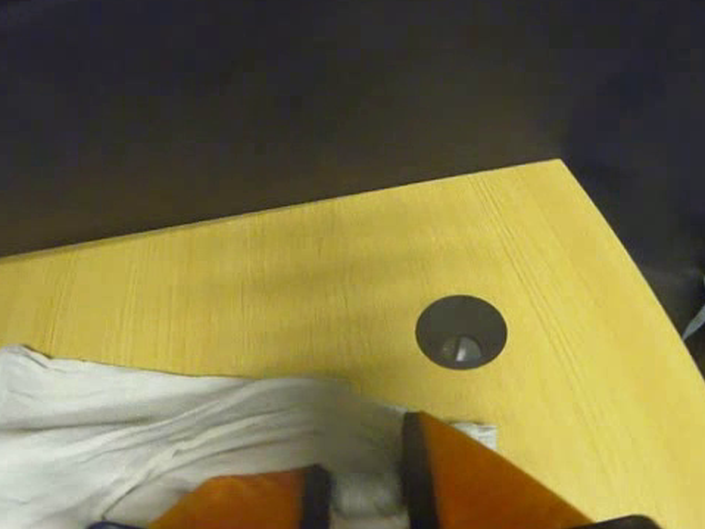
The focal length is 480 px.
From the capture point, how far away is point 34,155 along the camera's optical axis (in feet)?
0.739

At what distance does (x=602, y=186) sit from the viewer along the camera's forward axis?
363 mm

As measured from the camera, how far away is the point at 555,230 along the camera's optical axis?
1.034 ft

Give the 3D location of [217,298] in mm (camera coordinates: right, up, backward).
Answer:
(-91, -27, -308)

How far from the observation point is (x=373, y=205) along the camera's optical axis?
34.5cm

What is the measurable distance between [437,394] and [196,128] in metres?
0.213

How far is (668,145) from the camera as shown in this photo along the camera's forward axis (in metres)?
0.311

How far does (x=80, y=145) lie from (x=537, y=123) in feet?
0.955

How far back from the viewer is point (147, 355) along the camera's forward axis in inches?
11.13

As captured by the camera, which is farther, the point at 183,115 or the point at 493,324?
the point at 493,324

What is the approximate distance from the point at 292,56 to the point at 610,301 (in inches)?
9.95

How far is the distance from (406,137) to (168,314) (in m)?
0.206

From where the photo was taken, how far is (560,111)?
0.922 ft

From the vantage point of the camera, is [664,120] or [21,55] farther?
[664,120]

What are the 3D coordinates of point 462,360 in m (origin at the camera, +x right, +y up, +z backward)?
(0.063, -0.064, -0.264)

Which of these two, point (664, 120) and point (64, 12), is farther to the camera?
point (664, 120)

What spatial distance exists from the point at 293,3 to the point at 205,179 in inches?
5.72

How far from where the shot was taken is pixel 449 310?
0.286 metres

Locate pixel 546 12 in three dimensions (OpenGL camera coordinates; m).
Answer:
(0.103, 0.148, -0.200)

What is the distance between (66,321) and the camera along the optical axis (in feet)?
0.992

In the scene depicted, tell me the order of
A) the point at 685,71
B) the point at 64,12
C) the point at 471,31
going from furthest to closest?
the point at 685,71
the point at 471,31
the point at 64,12

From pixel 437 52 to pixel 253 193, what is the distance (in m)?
0.162

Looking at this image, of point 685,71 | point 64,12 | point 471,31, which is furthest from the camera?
point 685,71
